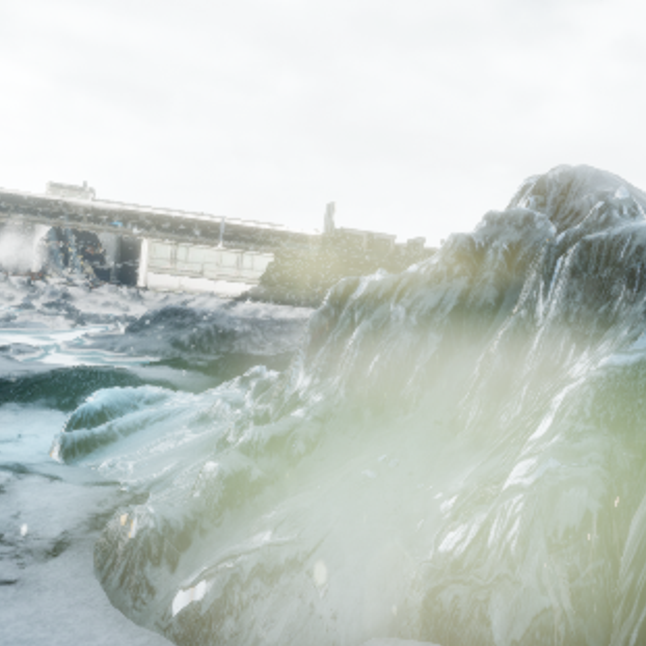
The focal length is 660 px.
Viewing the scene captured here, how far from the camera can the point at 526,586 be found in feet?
13.8

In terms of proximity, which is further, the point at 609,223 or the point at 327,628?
the point at 609,223

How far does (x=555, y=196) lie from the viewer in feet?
29.7

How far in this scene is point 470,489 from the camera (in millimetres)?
5217

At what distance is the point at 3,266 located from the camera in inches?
1483

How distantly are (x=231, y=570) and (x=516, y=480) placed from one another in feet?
8.14

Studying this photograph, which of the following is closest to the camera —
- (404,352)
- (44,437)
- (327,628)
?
(327,628)

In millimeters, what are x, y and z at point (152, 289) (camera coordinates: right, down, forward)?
(-9181, -1882, 38610)

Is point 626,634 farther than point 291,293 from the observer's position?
No

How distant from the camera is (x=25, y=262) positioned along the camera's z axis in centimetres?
3731

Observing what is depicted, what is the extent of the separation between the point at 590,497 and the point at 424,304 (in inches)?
141

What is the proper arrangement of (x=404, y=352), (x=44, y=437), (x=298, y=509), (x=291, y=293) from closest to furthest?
(x=298, y=509) → (x=404, y=352) → (x=44, y=437) → (x=291, y=293)

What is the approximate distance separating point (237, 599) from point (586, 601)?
2766 millimetres

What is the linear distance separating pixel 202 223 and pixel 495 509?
1505 inches

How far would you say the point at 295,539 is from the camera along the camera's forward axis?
5689mm

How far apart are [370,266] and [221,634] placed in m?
35.5

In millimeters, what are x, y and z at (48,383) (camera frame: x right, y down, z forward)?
(-5335, 1189, 14125)

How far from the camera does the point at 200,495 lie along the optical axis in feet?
21.6

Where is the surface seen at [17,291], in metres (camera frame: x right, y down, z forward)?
(-14.08, -1.50, 33.50)

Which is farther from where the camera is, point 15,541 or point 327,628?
point 15,541

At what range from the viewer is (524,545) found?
4282 millimetres

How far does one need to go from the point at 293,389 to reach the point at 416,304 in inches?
70.7

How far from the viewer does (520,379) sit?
5.91 metres
